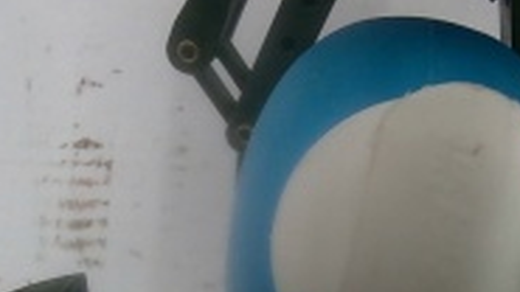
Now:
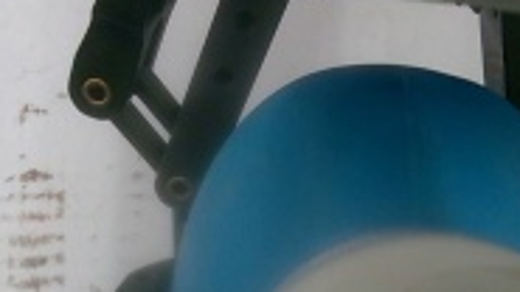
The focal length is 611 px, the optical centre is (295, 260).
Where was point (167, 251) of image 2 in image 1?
[204, 221]
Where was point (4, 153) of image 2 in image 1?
[60, 121]
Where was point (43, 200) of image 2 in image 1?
[92, 167]
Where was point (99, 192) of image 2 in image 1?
[145, 162]
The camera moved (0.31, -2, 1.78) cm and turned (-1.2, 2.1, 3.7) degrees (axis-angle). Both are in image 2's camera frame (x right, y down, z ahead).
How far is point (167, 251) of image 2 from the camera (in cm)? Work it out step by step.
Match in image 1: (204, 221)
Lens distortion: small
Corrected for the turn = (204, 221) rotated by (1.2, -2.1, -3.7) degrees = (178, 215)
Shift in y = 215 - 251 = -36 px
Pixels from centre = 215 - 260 = -45 px
Depth = (focal length · move down - pixels from centre · move ahead) / shift = (611 · (-2) - (-45) · 1.78) / (-36) = (-1222 - (-80.1)) / (-36) = -1141.9 / (-36) = 31.7 cm
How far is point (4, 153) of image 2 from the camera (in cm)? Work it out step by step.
Match in image 1: (60, 121)
Lens distortion: small
Corrected for the turn = (60, 121) rotated by (1.2, -2.1, -3.7) degrees = (24, 122)
Shift in y = 122 - 153 = -31 px
Pixels from centre = 122 - 260 = -138 px
Depth = (focal length · move down - pixels from centre · move ahead) / shift = (611 · (-2) - (-138) · 1.78) / (-31) = (-1222 - (-245.64)) / (-31) = -976.36 / (-31) = 31.5 cm
